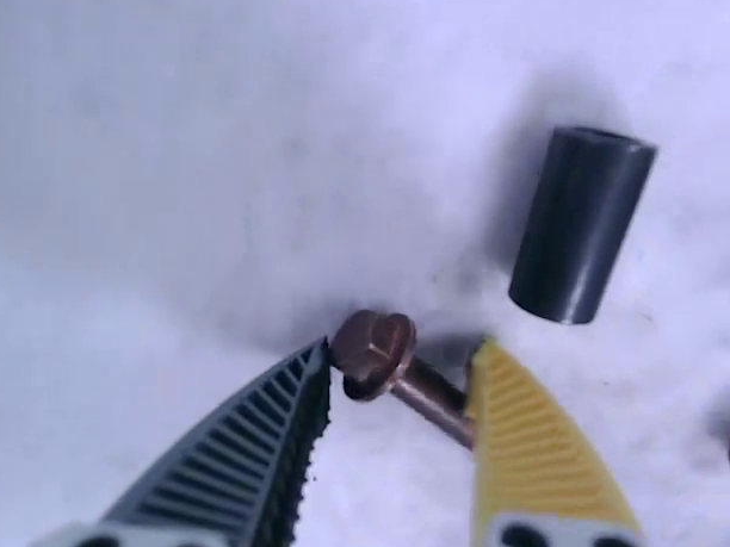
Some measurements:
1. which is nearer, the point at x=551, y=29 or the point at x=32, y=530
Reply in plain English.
Closer: the point at x=551, y=29
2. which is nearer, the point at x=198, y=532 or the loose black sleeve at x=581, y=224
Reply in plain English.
Closer: the point at x=198, y=532
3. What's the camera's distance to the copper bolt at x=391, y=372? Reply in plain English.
11.0cm or so.
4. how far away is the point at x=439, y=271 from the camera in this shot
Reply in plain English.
It's 12.0cm away.
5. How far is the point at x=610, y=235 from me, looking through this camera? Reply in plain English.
The camera is 10.1cm from the point at x=610, y=235.
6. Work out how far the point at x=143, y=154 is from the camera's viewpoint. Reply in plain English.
The camera is 10.8cm from the point at x=143, y=154.
